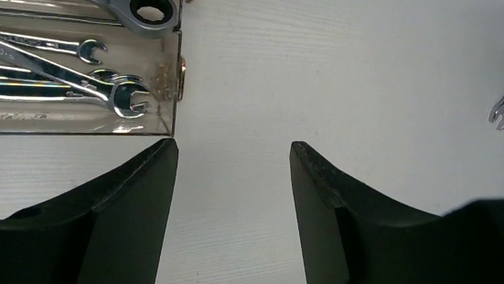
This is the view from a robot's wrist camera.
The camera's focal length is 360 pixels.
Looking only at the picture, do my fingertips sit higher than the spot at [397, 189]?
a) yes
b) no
a)
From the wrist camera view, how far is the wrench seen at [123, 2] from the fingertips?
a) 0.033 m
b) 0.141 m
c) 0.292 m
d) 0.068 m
b)
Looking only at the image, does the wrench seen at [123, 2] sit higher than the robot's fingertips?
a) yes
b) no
a)
